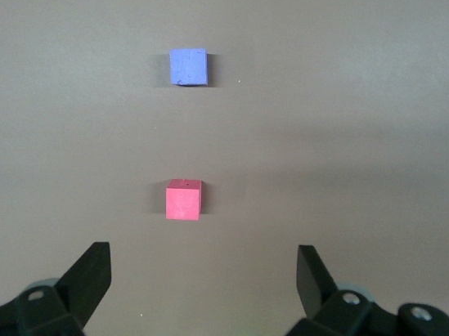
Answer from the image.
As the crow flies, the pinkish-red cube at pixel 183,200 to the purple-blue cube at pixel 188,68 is 235 millimetres.
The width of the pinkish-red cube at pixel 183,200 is 64 millimetres.
